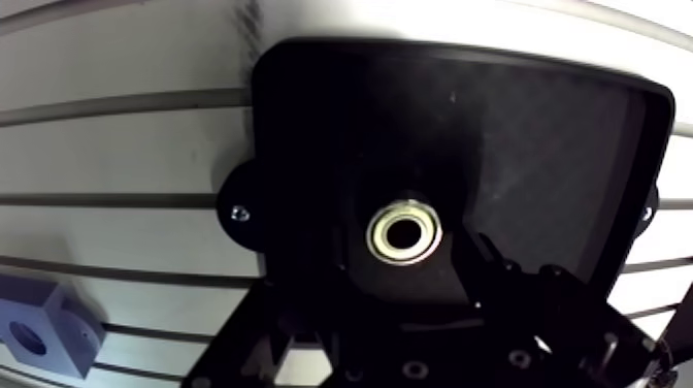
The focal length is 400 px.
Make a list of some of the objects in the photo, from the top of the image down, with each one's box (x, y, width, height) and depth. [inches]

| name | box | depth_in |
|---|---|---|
| metal bearing ring | [366, 199, 76, 66] | 6.9 |
| purple plastic block | [0, 274, 105, 105] | 7.9 |

